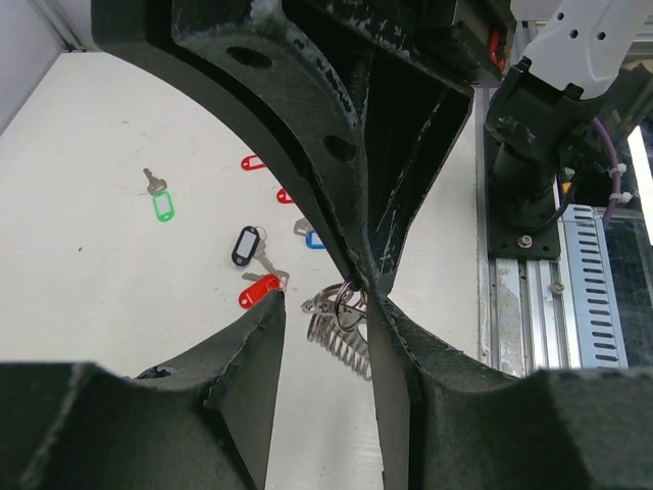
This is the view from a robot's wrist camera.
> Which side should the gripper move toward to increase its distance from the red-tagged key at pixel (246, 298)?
right
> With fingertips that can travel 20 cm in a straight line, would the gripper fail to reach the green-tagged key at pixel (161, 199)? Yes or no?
Yes
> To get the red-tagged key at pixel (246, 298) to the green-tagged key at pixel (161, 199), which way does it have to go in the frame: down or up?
up
